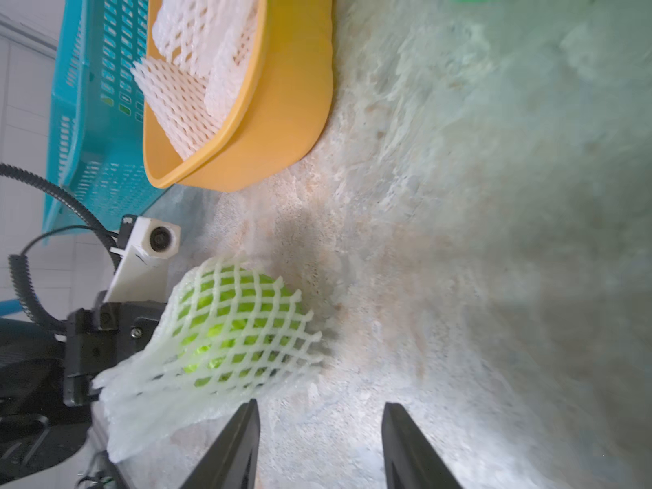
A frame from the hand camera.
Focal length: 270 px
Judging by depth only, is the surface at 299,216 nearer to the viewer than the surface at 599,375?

nope

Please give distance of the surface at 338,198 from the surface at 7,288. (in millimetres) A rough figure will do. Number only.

756

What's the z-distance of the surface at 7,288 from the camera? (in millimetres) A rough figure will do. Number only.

537

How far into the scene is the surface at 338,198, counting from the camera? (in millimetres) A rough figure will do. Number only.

176

